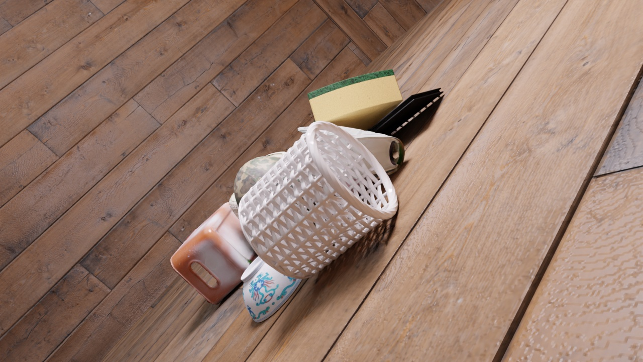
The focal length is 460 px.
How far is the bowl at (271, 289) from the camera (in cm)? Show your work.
Edge pixels: (293, 277), (255, 322)
Physical size ≈ 11.1 cm
Apparent size = √((293 - 255)² + (322 - 277)²) = 59 px
Depth = focal length · physical size / apparent size = 460 · 11.1 / 59 = 86.5 cm
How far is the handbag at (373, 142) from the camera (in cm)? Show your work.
Edge pixels: (342, 126), (390, 175)
Physical size ≈ 13.9 cm
Apparent size = √((390 - 342)² + (175 - 126)²) = 69 px
Depth = focal length · physical size / apparent size = 460 · 13.9 / 69 = 92.7 cm
